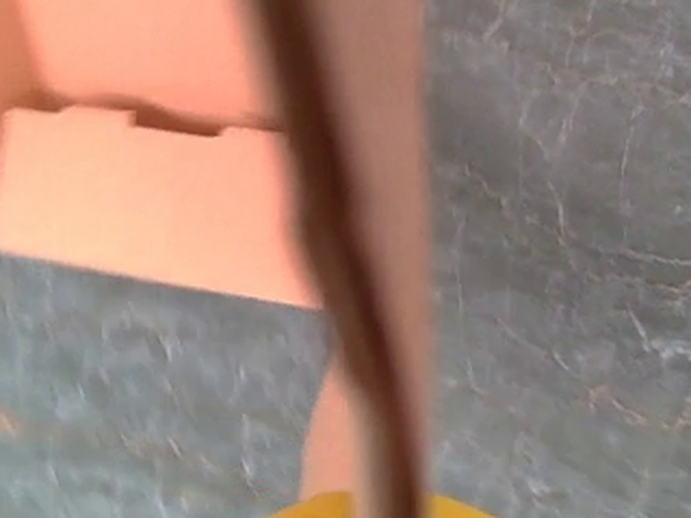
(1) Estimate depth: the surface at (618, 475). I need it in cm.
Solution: The depth is 28.7 centimeters.
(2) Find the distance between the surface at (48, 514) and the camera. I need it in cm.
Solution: Looks like 27.6 centimeters.
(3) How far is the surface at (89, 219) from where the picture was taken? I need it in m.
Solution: Roughly 0.224 meters from the viewpoint.
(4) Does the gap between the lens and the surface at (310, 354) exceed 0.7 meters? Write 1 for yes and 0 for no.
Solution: 0
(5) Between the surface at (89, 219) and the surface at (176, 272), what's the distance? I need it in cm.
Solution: About 2.8 centimeters, straight-line.
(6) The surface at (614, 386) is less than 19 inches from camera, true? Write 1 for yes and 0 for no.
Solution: 1
